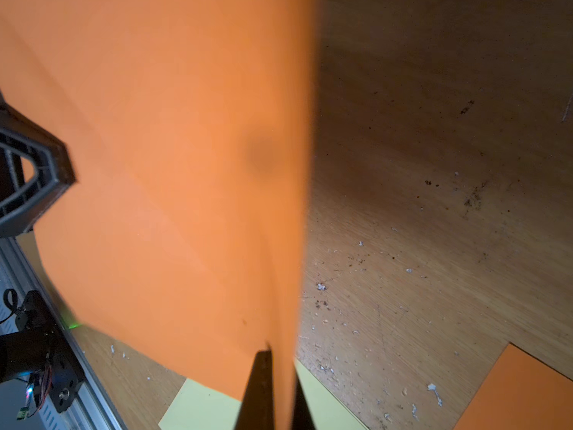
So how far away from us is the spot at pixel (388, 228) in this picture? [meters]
0.254 m
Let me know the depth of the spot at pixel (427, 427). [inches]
9.0 in
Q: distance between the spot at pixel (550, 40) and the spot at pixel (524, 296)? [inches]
7.8 in
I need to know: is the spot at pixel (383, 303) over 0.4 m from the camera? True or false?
false
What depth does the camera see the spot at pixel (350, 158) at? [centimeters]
27.4 cm
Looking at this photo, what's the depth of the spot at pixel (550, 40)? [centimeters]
23.2 cm
